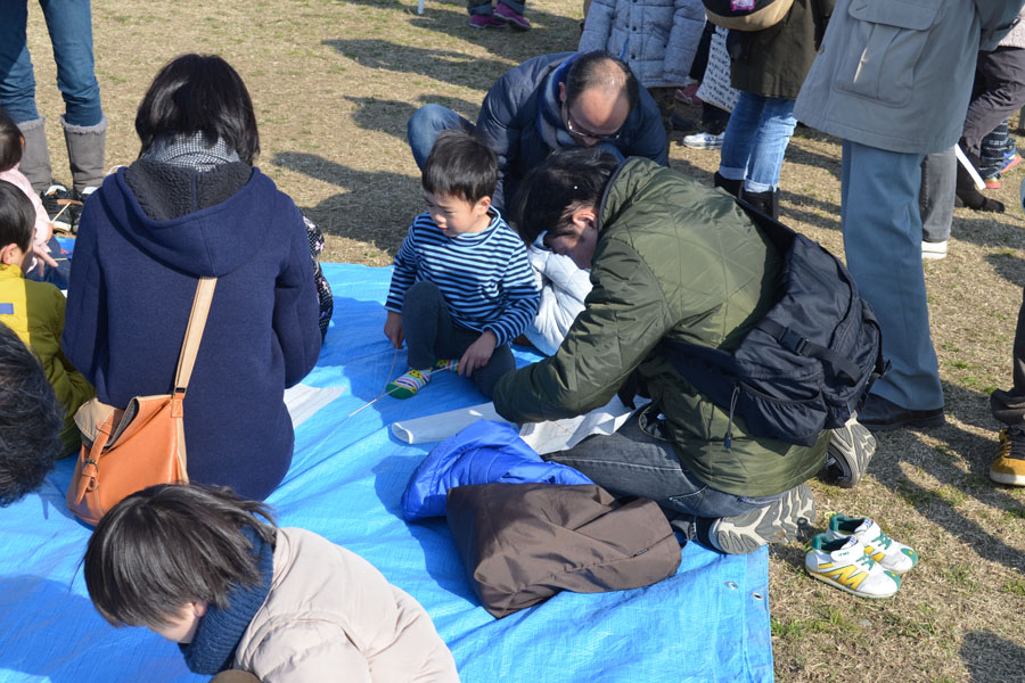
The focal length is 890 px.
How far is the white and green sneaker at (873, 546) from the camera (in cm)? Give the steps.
Edges: (831, 515), (915, 566)
True size across the line of sight: about 29.1 cm
Apparent size = sqrt((915 - 831)^2 + (566 - 515)^2) = 98 px
Distance = focal length * true size / apparent size = 890 * 29.1 / 98 = 264.3 cm
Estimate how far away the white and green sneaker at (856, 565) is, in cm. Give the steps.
Edges: (807, 549), (899, 589)
True size across the line of sight: about 28.8 cm
Apparent size = sqrt((899 - 807)^2 + (589 - 549)^2) = 100 px
Distance = focal length * true size / apparent size = 890 * 28.8 / 100 = 256.3 cm
